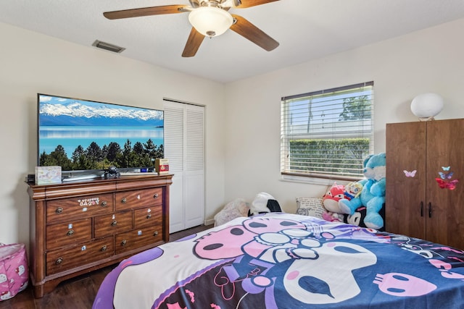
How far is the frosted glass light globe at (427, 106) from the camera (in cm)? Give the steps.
Edge pixels: (410, 106), (443, 106)
Real size ~ 30.1 cm
Size in the image = 443 - 410 = 33 px
Focal length ~ 240 px
Distance from the camera = focal length * real size / size in the image = 240 * 30.1 / 33 = 218.9 cm
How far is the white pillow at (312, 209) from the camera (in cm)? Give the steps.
Edge pixels: (296, 210), (325, 210)
Real size ~ 35.7 cm
Size in the image = 325 - 296 = 29 px
Distance from the camera = focal length * real size / size in the image = 240 * 35.7 / 29 = 295.4 cm
